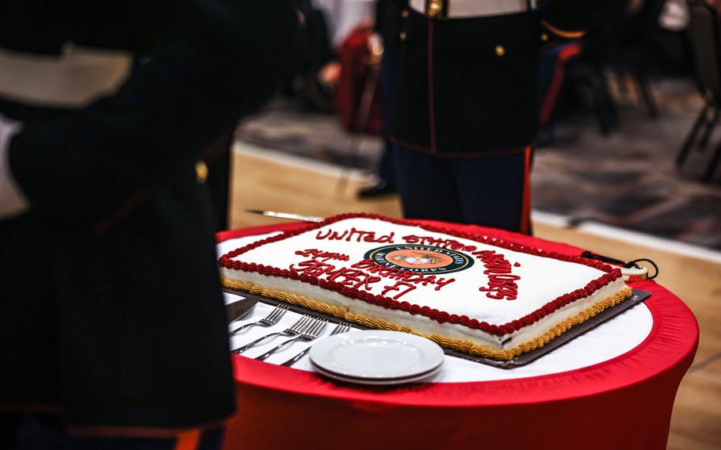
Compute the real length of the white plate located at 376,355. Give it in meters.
0.166 m.
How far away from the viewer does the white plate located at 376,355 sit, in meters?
1.684 m.
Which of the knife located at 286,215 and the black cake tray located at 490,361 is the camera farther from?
The knife.
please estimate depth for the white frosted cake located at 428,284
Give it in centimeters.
186.1 cm.
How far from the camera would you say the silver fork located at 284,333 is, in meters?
1.796 m.
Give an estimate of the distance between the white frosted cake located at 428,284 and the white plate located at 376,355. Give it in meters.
0.208 m.
